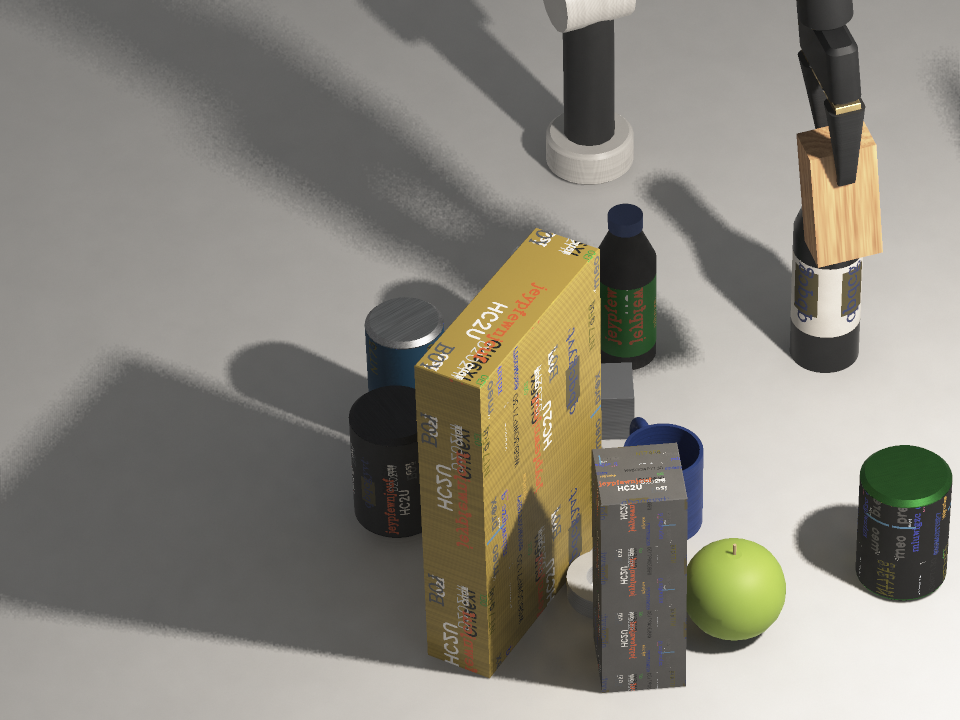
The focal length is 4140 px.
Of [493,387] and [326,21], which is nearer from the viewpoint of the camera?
[493,387]

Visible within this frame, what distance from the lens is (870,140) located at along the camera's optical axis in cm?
322.1

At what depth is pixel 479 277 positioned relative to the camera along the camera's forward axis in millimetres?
3681

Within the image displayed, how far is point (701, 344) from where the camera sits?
3.603 metres

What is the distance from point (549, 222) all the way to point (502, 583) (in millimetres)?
569

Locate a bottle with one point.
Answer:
(627,290)

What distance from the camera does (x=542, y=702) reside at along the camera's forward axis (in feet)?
10.744

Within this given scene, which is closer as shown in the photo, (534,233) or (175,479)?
(534,233)

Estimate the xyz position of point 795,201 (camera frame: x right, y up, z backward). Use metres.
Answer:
(0.286, 0.144, -3.752)

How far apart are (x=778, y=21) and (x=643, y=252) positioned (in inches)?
20.88

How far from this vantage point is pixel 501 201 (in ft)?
12.347

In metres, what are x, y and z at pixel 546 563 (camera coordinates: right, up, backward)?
(0.053, -0.164, -3.327)

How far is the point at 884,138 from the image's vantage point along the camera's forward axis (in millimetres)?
3820

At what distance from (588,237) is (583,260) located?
0.512 meters

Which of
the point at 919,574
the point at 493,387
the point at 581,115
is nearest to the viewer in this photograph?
the point at 493,387

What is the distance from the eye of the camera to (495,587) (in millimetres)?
3247

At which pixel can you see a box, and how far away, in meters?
[509,449], 3.185 meters

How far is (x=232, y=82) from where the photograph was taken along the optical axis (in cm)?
391.2

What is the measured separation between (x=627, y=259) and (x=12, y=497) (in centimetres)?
55.6
